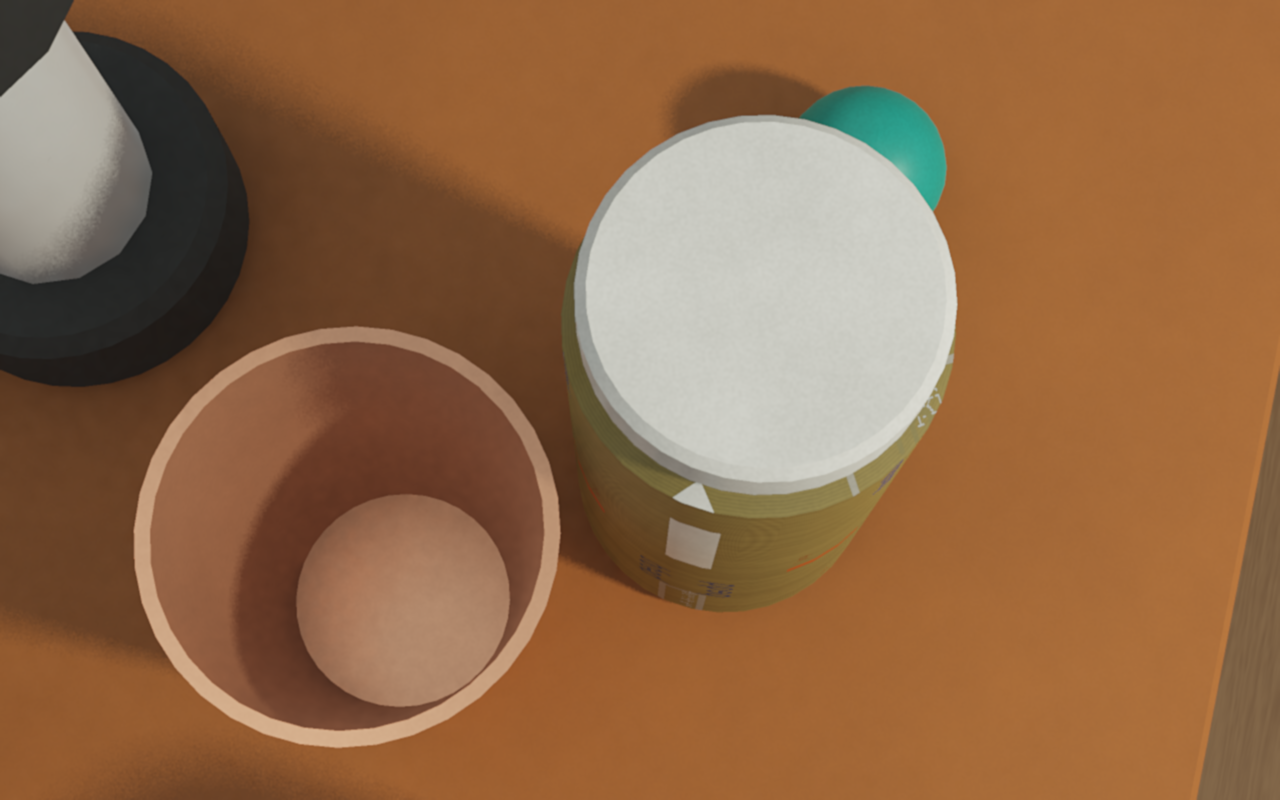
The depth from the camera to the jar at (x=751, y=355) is 324 millimeters.
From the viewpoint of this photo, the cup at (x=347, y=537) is 468 millimeters away.
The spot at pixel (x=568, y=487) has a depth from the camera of 475 millimeters.
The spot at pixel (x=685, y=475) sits 330 millimeters from the camera.
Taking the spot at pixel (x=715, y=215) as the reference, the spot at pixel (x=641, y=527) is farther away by 56 millimeters.
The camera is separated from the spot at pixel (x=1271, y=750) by 1203 millimeters.
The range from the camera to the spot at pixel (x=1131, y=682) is 465 millimeters.
